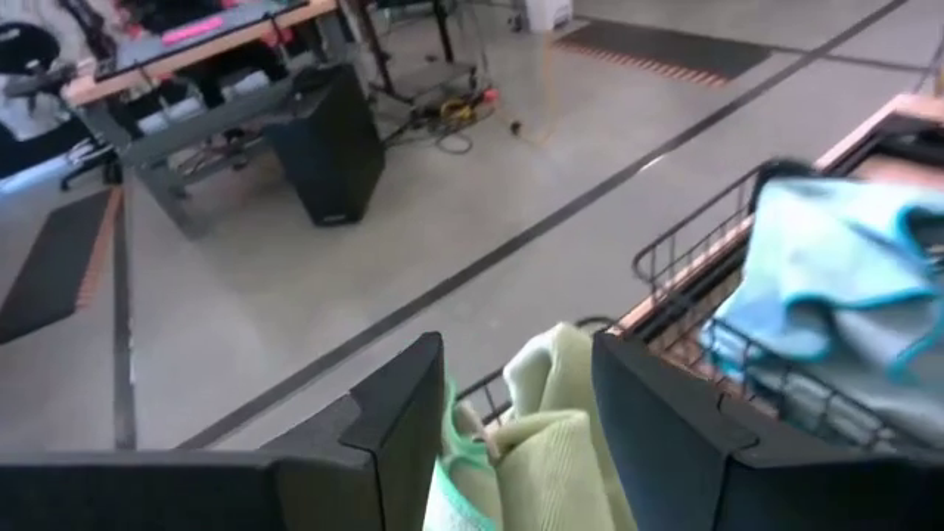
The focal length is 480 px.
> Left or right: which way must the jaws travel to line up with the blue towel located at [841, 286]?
right
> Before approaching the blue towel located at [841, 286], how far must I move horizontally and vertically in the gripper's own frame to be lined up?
24.9 cm right, 7.0 cm down
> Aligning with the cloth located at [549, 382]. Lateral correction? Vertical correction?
3.6 cm right, 11.8 cm down
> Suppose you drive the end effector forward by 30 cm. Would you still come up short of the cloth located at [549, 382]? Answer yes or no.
no
